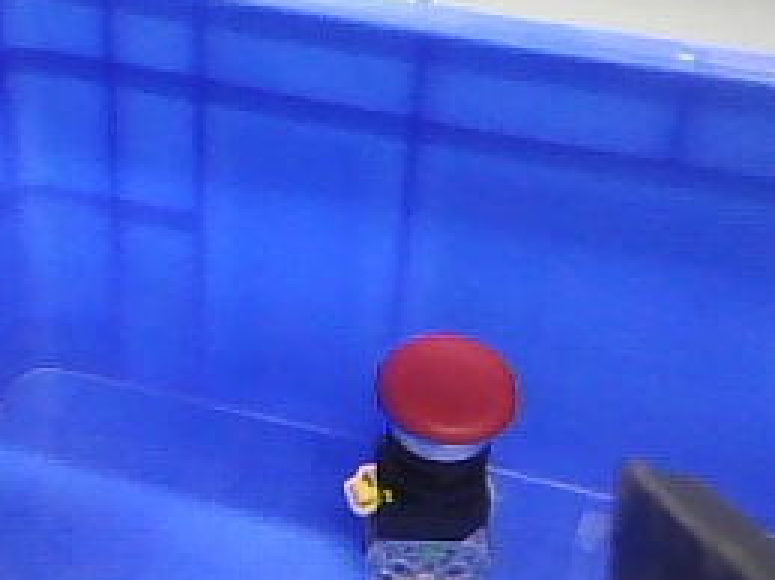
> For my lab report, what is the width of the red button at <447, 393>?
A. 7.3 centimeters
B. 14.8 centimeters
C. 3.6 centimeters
C.
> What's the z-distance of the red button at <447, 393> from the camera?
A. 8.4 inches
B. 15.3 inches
B.
